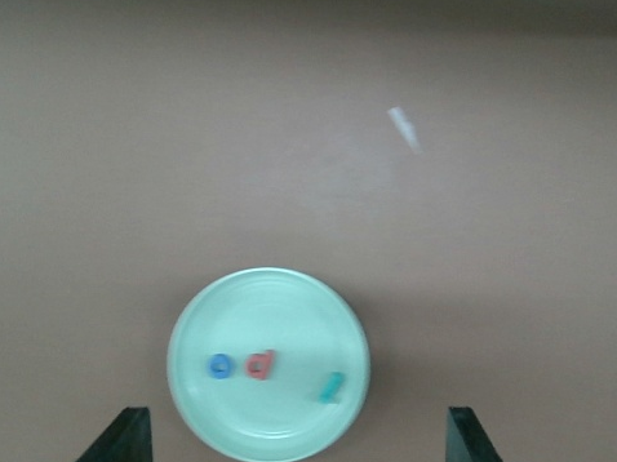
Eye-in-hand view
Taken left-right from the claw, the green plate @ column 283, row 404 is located 1.6 in to the left.
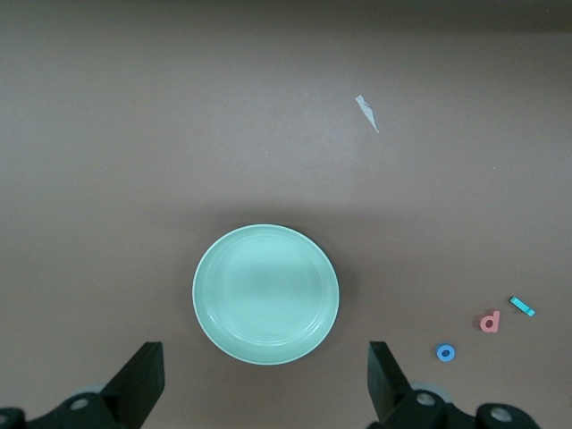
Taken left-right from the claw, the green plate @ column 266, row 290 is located 0.8 in to the left.
